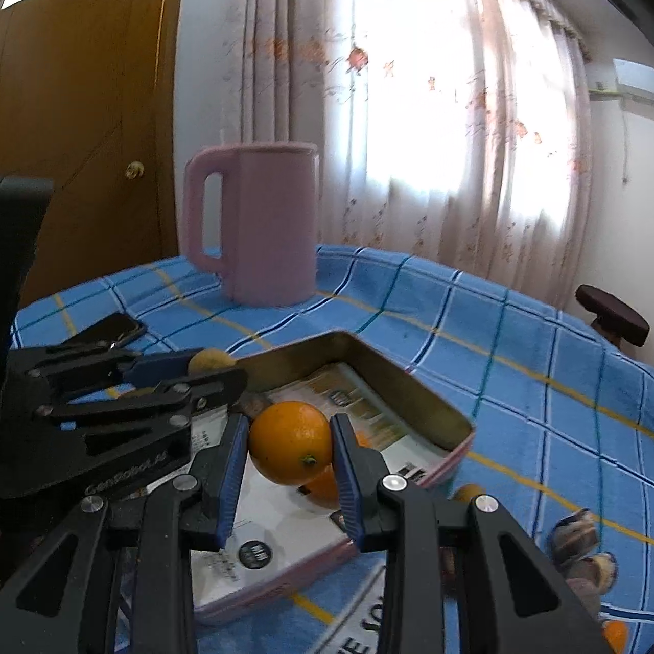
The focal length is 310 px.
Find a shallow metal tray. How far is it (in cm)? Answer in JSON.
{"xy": [461, 417], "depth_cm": 17.7}
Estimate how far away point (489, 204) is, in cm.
110.4
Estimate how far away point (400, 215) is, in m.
1.094
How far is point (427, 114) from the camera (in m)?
0.877
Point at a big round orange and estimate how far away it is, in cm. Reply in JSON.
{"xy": [292, 442], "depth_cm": 10.3}
